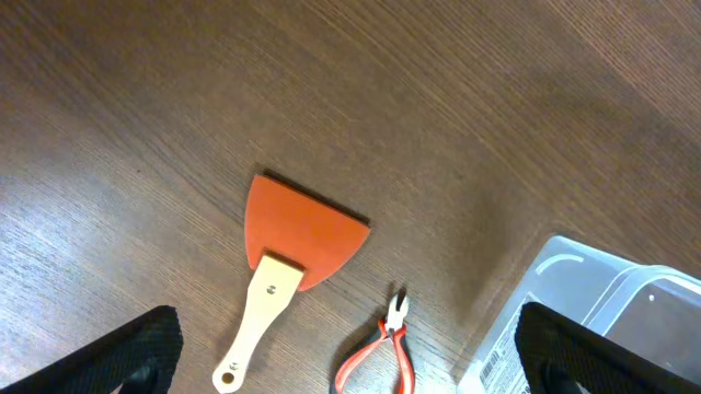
Is the orange scraper at (291, 246) left or right of the gripper, and by how much (m)? left 0.046 m
